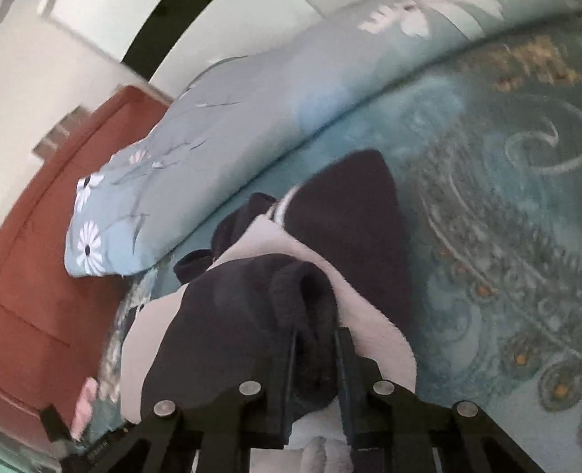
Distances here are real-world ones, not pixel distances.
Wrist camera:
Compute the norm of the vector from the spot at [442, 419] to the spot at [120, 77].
1.93 metres
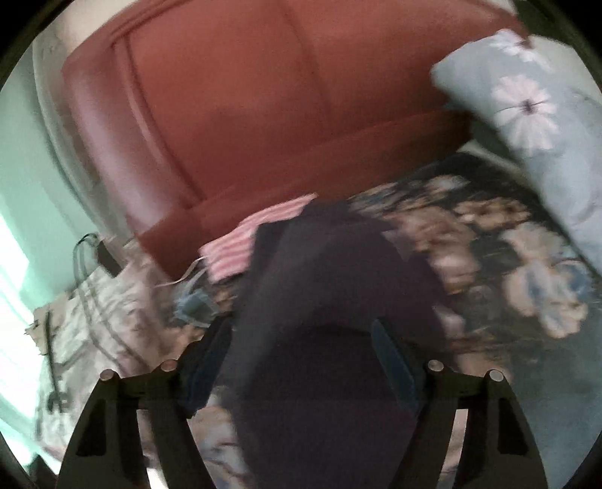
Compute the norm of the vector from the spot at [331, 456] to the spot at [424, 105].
0.66 metres
